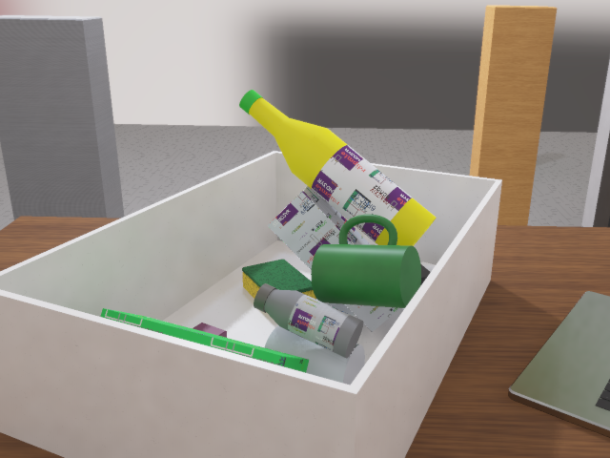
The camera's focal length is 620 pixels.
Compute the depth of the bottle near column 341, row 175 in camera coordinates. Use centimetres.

78.8

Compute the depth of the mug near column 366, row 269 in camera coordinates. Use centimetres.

66.8

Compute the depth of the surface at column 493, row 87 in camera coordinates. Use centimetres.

205.8

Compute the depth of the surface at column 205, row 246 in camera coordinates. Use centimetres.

95.0

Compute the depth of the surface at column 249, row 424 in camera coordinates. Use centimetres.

50.2

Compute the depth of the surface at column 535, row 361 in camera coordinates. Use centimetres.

76.3

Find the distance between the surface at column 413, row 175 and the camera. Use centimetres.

100.0

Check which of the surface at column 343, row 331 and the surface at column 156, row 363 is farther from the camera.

surface at column 343, row 331

